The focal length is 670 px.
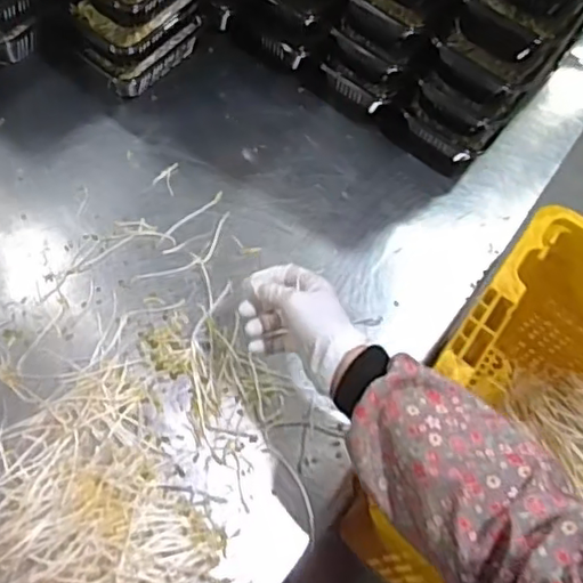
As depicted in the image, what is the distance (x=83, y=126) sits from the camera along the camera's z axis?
82.8 cm

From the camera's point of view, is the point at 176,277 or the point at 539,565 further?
the point at 176,277

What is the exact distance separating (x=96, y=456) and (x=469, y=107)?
0.559m

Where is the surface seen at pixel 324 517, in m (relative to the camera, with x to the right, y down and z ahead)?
(0.025, 0.204, 0.697)

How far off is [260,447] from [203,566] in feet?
0.381

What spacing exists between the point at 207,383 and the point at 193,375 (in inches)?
0.64

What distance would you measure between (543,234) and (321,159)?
273 millimetres

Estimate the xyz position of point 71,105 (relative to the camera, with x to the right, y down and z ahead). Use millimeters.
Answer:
(-296, -247, 840)

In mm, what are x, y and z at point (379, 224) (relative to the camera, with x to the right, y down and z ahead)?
(104, -87, 838)

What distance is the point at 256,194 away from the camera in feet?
2.707

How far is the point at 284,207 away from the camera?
0.825 m

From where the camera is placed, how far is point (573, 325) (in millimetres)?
925

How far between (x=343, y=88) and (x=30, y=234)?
0.446m

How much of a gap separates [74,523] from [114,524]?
3.5cm

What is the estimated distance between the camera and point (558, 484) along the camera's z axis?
1.672 ft

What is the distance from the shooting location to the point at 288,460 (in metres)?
0.706

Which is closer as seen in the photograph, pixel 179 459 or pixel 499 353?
pixel 179 459

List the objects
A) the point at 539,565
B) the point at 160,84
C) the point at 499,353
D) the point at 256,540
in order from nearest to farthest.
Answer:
1. the point at 539,565
2. the point at 256,540
3. the point at 160,84
4. the point at 499,353

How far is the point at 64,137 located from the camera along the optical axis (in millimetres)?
817

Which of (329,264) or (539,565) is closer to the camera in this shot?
(539,565)

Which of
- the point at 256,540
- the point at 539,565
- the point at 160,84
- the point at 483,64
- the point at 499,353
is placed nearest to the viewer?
the point at 539,565

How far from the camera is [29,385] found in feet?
2.236

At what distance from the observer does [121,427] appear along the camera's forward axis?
68.0cm
